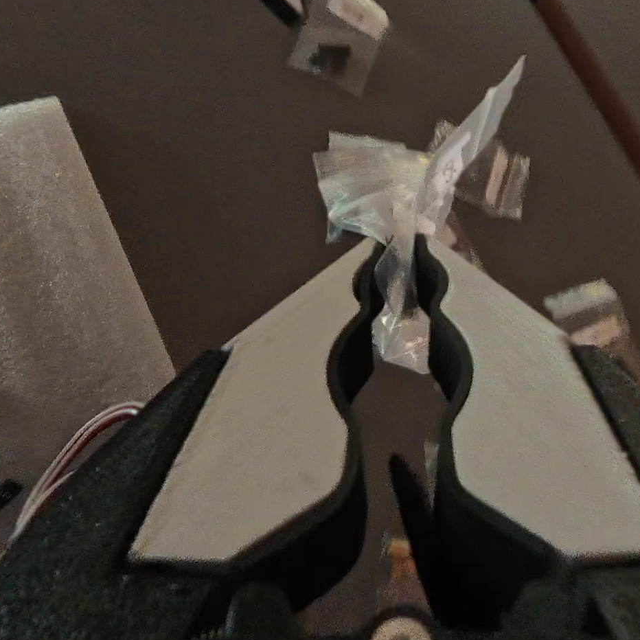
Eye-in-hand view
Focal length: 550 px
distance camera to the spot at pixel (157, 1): 290 millimeters
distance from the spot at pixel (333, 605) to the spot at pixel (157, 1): 296 millimeters
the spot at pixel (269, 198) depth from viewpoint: 271 millimeters
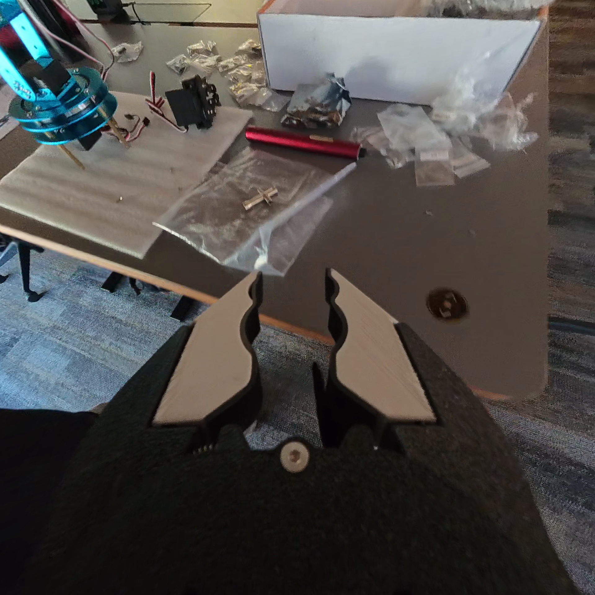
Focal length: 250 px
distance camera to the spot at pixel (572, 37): 2231 millimeters
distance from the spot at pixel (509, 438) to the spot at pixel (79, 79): 1636 millimeters
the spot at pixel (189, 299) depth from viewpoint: 1486 millimeters
